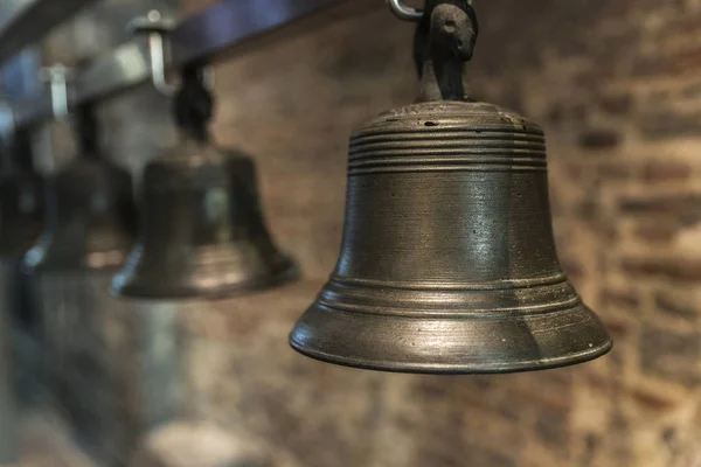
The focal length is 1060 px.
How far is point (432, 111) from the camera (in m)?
0.553
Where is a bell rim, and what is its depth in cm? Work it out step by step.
Pixel: (457, 367)
Edges: (291, 346), (606, 353)
Apparent span = √((606 − 291)² + (353 − 346)²) = 315 px
Actual span ≈ 15.7 cm
Depth = focal length × actual span ÷ apparent span = 1060 × 15.7 ÷ 315 = 52.8 cm
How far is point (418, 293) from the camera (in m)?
0.552
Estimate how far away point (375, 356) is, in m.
0.540
